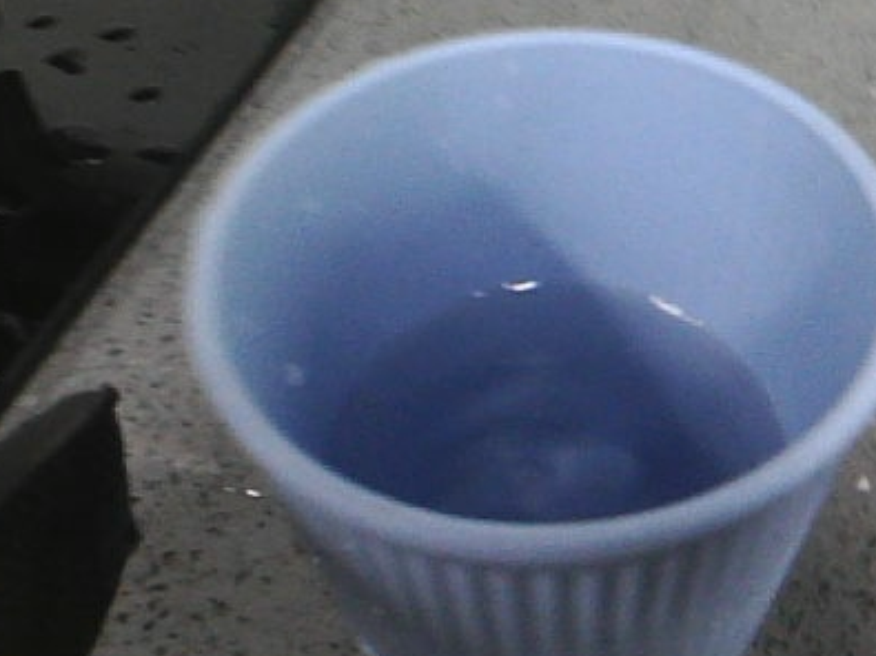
### Please give the horizontal and the vertical move that line up the jaws with the cup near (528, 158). Give it in millimetres. Digits only. Use signs: + is right and down.
(-2, -13)

### Looking at this photo, what's the depth of the cup (millimetres)? Digits only.
171

